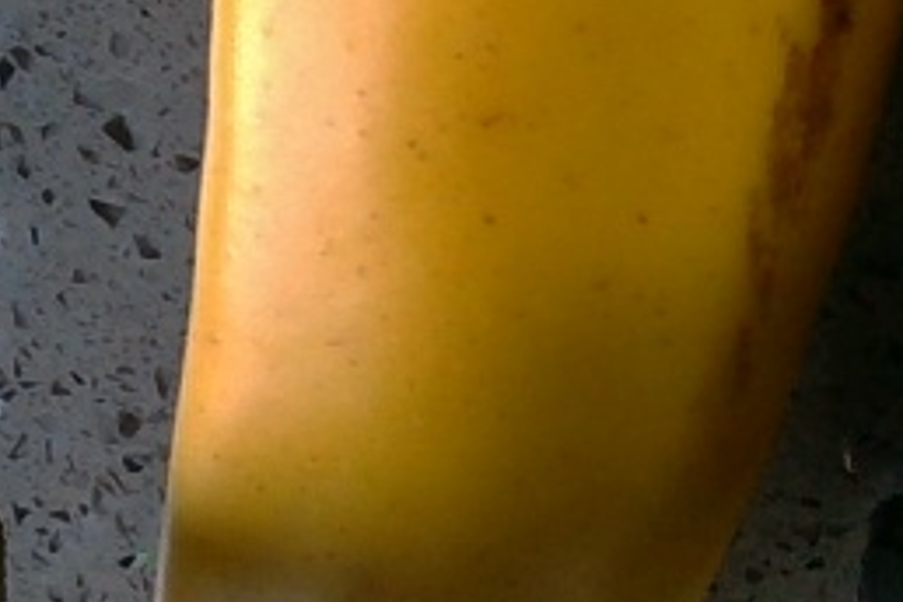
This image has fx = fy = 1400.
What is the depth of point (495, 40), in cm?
6.8
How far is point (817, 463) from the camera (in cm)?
11.0
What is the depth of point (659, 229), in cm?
7.1
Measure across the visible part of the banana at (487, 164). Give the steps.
Physical size ≈ 3.5 cm
Endpoints: (206, 161), (857, 168)
Size in the image = sqrt((857 - 206)^2 + (168 - 161)^2) = 651 px
